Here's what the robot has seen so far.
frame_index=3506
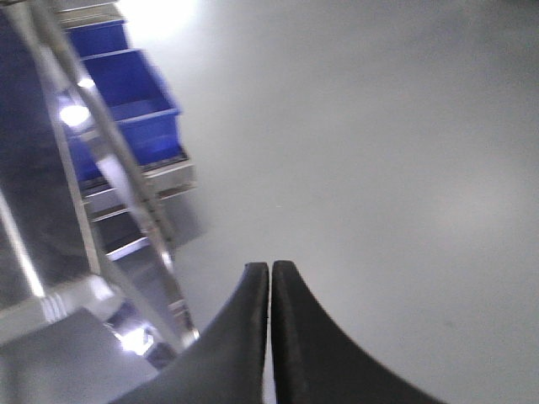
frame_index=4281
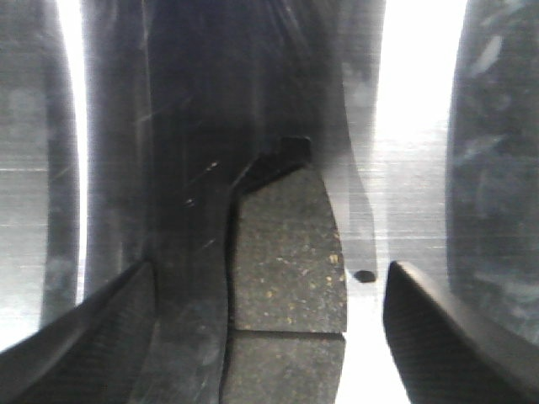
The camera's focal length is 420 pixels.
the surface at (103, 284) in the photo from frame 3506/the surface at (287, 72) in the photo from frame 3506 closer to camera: The surface at (103, 284) in the photo from frame 3506
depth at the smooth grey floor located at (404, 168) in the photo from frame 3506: 5 ft
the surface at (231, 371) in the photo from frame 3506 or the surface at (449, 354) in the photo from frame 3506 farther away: The surface at (449, 354) in the photo from frame 3506
